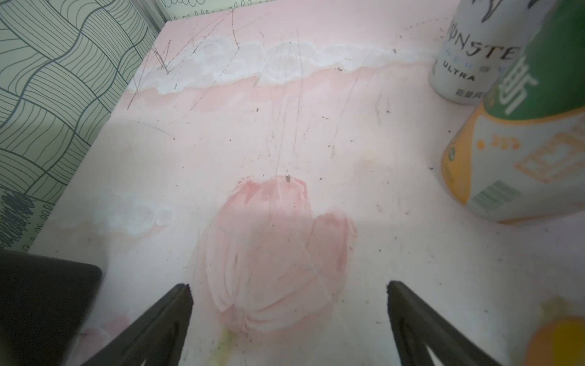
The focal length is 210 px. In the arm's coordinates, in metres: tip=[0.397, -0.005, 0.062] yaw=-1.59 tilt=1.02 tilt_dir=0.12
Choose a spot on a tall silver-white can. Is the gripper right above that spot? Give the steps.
Tall silver-white can: at (492, 27)
Going straight down, the gripper lands at: (304, 298)
Gap right in the picture ≈ 0.129 m
Gap up in the picture ≈ 0.128 m
Picture right, in the arm's axes = (cos(yaw), sin(yaw)) = (cos(-1.59), sin(-1.59)) = (-0.019, -1.000)
Picture up, in the arm's axes = (-sin(yaw), cos(yaw)) = (1.000, -0.019)
Move = gap right × picture right + gap up × picture up = 0.129 × (-0.019, -1.000) + 0.128 × (1.000, -0.019) = (0.126, -0.131) m
New position = tip + move = (0.397, -0.005) + (0.126, -0.131) = (0.523, -0.136) m
Length of the move = √(0.126² + (-0.131)²) = 0.182 m
Lined up (within 0.02 m)? 0.182 ≥ 0.02, so no
